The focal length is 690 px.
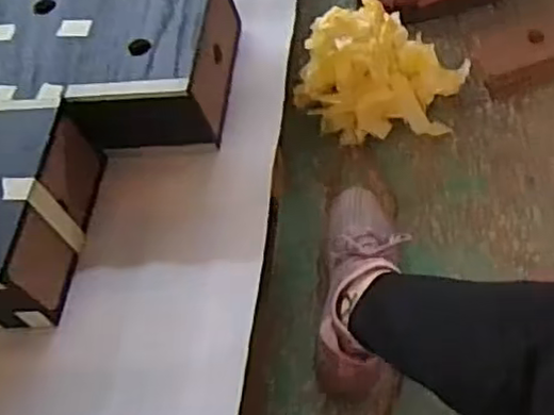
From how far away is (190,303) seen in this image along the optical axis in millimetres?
787

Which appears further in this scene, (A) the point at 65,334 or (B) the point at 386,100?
(B) the point at 386,100

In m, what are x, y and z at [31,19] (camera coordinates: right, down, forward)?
(-0.283, -0.226, 0.896)

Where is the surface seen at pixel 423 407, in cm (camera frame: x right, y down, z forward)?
(17.3, 23.3, 80.7)

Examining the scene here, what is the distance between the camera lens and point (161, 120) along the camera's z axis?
0.854 metres

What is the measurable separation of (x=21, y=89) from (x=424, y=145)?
501mm

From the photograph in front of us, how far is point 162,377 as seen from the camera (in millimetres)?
756

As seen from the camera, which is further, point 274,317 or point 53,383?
point 274,317

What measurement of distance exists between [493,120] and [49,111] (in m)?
0.576

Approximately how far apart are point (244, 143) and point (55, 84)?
0.213 m

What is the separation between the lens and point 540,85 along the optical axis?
0.990 metres

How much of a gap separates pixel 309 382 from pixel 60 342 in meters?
0.274

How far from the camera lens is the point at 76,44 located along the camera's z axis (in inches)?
34.03

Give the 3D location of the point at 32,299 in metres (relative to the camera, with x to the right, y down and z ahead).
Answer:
(-0.233, 0.089, 0.765)

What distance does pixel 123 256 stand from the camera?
839 millimetres

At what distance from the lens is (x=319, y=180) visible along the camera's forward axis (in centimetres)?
97.7

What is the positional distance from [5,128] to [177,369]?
1.021 ft

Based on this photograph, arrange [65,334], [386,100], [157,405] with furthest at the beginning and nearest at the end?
[386,100] > [65,334] > [157,405]

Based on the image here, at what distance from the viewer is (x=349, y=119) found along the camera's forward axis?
0.985 meters

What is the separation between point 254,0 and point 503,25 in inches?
15.40

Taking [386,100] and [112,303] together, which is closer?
[112,303]

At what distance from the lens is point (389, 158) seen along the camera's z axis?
3.206 feet

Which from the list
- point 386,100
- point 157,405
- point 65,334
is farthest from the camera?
point 386,100
